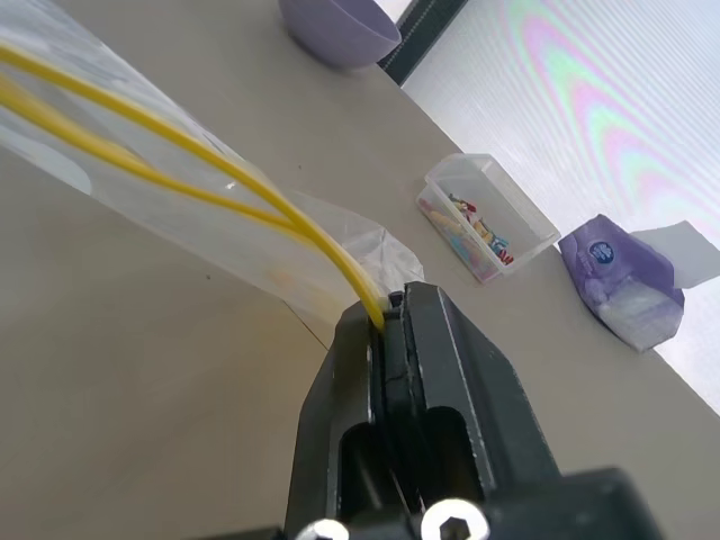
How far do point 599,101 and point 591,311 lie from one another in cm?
36.8

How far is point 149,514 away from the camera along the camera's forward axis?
105 millimetres

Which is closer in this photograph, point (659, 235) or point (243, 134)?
point (243, 134)

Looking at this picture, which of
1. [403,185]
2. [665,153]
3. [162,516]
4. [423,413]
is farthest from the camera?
[665,153]

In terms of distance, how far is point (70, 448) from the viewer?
0.341 feet

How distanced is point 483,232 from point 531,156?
40.7 cm

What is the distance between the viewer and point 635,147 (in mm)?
642

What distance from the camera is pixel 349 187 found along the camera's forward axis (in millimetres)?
291

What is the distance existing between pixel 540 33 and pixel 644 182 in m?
0.275

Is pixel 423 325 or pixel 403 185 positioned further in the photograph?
pixel 403 185

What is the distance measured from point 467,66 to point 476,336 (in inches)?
30.52

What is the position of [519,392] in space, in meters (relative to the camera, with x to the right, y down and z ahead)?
(0.024, 0.018, 0.065)

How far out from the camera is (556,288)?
1.426 ft

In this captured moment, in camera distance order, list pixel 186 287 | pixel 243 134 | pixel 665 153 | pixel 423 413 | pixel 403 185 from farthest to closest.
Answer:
pixel 665 153 > pixel 403 185 > pixel 243 134 > pixel 186 287 > pixel 423 413

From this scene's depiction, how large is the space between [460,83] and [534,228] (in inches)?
17.68

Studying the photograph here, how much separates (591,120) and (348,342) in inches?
28.58

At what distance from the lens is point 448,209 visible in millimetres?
350

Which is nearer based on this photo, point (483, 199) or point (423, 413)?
point (423, 413)

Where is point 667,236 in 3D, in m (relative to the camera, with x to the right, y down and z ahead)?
(0.346, -0.036, 0.492)

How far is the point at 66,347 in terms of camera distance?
0.389ft

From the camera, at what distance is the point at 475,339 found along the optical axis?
7.2 centimetres

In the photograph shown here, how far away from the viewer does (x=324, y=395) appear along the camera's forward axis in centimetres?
7.0

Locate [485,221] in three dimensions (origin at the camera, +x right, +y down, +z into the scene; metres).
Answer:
(0.116, -0.043, 0.402)
